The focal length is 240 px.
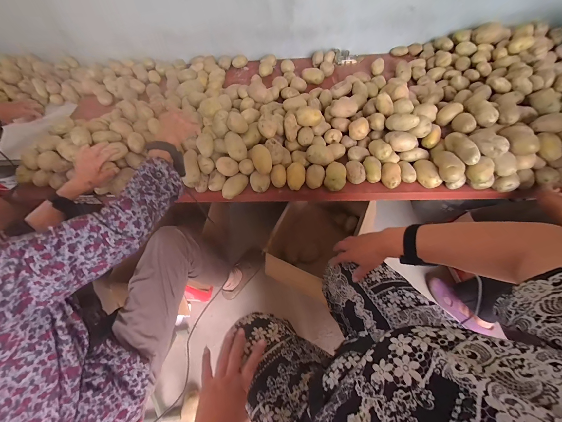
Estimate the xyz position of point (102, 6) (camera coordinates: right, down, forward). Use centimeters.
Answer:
(-81.2, -93.3, 108.6)

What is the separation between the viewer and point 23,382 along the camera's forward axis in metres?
0.385

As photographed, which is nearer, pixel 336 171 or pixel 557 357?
pixel 557 357

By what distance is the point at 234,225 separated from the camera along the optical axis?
1.039 metres

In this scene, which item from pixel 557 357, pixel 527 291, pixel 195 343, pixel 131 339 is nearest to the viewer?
pixel 557 357

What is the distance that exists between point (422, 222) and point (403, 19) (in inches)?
36.45

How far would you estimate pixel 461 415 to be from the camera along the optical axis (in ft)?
0.615

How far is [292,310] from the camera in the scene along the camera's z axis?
92.1cm

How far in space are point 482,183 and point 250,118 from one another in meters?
0.683

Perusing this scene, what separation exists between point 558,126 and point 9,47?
6.968 feet

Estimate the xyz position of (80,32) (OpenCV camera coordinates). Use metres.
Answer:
(-0.967, -0.859, 1.147)

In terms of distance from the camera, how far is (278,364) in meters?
0.441

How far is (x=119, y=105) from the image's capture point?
86.2cm

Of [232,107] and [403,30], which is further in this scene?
[403,30]

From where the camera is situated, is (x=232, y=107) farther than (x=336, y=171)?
Yes

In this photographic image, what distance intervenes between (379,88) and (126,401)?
121.5 cm

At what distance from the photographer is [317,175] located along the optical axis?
712 mm

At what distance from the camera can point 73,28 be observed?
1.135 meters

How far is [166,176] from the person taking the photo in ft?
1.638

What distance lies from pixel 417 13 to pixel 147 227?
4.471ft

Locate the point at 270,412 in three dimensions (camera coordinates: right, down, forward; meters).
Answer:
(-0.018, 0.340, 0.402)

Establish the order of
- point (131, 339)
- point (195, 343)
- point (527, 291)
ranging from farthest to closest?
point (195, 343) > point (131, 339) > point (527, 291)

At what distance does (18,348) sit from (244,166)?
1.845 feet
